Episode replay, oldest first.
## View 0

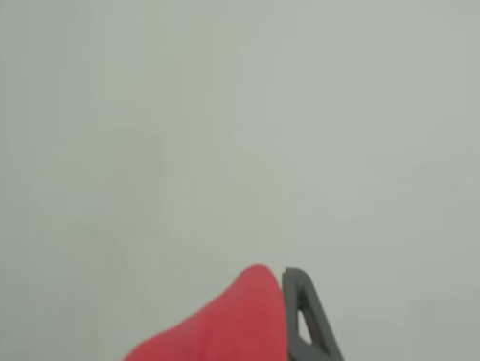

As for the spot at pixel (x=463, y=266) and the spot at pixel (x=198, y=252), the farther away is the spot at pixel (x=198, y=252).
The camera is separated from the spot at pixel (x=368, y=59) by 0.570 metres.
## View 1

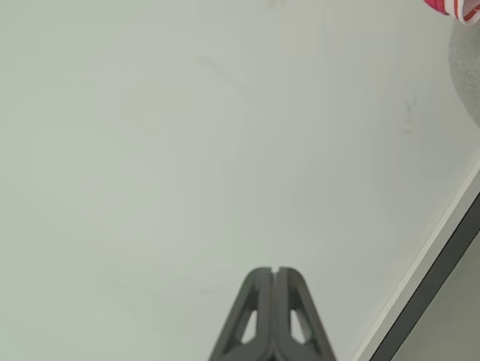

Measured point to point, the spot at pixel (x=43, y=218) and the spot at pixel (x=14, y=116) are 0.143 metres apart.
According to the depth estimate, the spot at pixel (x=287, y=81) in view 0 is 0.601 metres from the camera.
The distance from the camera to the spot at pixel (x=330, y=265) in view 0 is 0.603 metres.
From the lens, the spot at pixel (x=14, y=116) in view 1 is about 0.639 metres away.
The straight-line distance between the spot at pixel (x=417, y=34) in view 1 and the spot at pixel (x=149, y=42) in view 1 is 0.342 metres.
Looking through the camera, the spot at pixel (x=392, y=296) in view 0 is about 0.583 metres away.
